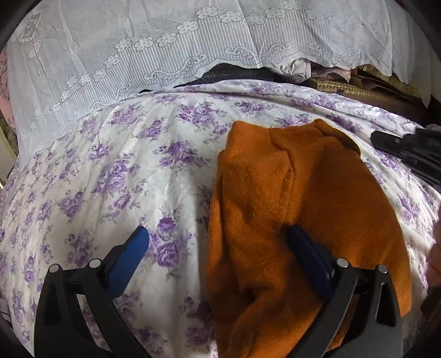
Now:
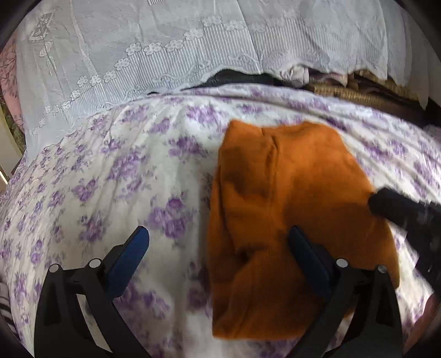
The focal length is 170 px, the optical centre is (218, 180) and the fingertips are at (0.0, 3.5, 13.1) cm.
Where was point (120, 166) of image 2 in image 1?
[107, 177]
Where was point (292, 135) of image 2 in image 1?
[302, 137]
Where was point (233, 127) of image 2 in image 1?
[237, 129]
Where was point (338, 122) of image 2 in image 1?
[346, 122]
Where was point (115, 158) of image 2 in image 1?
[102, 167]
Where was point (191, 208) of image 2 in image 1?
[185, 230]
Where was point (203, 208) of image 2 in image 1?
[199, 229]
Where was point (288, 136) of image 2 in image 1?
[298, 138]
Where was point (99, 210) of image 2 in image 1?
[85, 229]
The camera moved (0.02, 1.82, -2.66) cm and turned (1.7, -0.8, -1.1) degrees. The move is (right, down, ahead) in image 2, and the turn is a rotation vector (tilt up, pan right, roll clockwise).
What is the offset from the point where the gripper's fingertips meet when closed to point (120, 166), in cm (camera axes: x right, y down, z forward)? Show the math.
Match in image 1: (107, 177)
Lens distortion: too large to triangulate
Estimated depth ~ 21.1 cm
Right of the camera ~ -13.7 cm
Down from the camera ~ -2.1 cm
From the fingertips = (right, down, depth) - fingertips = (-13.7, -2.1, 21.1) - (0.0, 3.5, 13.1) = (-13.7, -5.6, 8.0) cm
Between the fingers? no
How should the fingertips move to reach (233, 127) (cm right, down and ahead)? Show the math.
Match in image 1: (237, 129)
Lens distortion: small
Without the rotation = (237, 129) rotated by (-1.7, 0.8, 1.1) degrees = (240, 135)
Disparity in y = 135 - 127 = 8 px, too small to triangulate
Estimated depth ~ 15.3 cm
Right of the camera ~ 1.4 cm
Down from the camera ~ -5.0 cm
From the fingertips = (right, down, depth) - fingertips = (1.4, -5.0, 15.3) - (0.0, 3.5, 13.1) = (1.4, -8.5, 2.2) cm
Between the fingers? no
